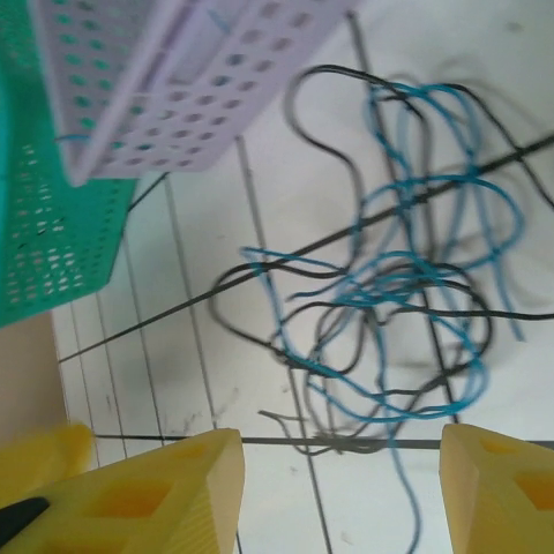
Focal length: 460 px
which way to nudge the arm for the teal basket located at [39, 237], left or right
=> left
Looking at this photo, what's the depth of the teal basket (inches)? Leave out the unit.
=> 13.3
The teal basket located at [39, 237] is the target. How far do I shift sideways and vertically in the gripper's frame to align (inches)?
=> 8.7 to the left / 1.9 down
